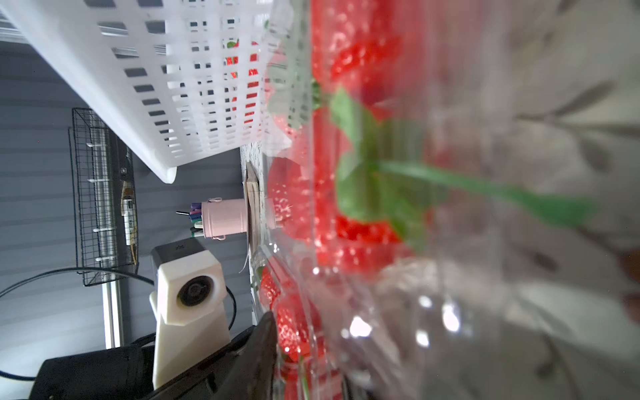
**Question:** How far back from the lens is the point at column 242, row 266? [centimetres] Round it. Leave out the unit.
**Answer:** 74

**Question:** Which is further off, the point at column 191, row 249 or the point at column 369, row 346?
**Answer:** point at column 191, row 249

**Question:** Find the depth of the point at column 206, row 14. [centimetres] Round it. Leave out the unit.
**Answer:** 11

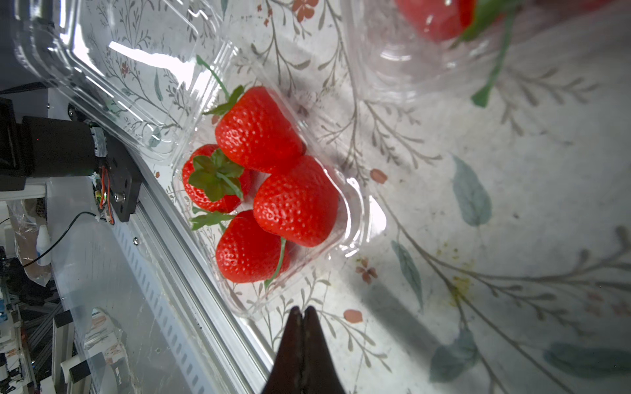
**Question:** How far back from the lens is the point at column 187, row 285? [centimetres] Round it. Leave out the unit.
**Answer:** 21

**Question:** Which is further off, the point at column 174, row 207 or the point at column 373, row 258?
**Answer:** point at column 174, row 207

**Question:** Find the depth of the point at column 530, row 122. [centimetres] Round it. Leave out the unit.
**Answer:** 8

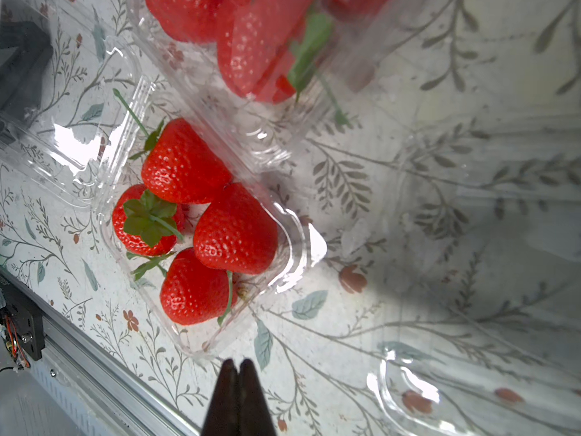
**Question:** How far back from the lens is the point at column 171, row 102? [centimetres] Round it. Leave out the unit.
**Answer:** 15

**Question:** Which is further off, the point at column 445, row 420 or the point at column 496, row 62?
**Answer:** point at column 445, row 420

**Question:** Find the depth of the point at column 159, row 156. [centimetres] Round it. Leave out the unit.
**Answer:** 12

